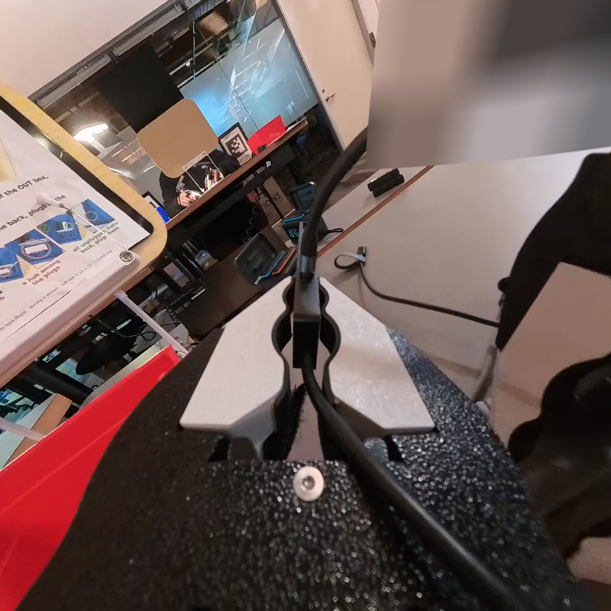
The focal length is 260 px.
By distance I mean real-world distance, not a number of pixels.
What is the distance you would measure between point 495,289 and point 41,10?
4290 mm

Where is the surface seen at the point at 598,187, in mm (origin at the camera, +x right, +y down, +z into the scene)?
(89, -36, 78)

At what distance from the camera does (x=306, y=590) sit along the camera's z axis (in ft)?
0.125

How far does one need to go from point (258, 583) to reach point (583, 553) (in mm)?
119

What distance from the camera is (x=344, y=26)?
3.281 meters

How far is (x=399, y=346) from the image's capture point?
0.289ft

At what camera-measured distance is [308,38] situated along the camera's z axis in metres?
3.194

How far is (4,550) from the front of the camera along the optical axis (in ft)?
0.648

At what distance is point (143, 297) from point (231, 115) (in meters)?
2.873

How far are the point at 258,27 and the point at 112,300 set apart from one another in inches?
142.91

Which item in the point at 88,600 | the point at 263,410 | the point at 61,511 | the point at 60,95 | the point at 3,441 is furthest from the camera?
the point at 60,95

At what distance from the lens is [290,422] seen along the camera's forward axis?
0.702ft

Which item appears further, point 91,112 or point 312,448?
point 91,112

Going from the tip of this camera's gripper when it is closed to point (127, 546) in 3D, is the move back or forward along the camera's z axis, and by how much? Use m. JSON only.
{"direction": "back", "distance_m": 0.110}

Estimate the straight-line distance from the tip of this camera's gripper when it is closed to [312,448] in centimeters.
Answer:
12.5

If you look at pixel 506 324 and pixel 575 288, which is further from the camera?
pixel 506 324

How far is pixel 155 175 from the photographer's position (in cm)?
317.0

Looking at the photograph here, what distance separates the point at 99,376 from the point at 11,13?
10.946 ft

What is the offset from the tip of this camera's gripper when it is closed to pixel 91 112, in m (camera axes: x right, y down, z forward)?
(-2.364, -2.110, 2.675)

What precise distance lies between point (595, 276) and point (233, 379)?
0.116 meters

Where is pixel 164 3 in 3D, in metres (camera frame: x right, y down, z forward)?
(-1.432, -3.072, 2.606)

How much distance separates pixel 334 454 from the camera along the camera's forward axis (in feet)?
0.546

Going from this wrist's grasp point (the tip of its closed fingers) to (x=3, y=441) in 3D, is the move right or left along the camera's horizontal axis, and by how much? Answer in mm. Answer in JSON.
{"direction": "left", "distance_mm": 537}

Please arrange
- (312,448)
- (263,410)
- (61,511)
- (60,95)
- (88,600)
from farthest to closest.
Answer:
1. (60,95)
2. (61,511)
3. (312,448)
4. (263,410)
5. (88,600)

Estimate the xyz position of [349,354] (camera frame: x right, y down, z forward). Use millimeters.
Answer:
(14, 16, 84)

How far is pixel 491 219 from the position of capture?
0.866ft

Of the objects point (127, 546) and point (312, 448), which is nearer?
point (127, 546)
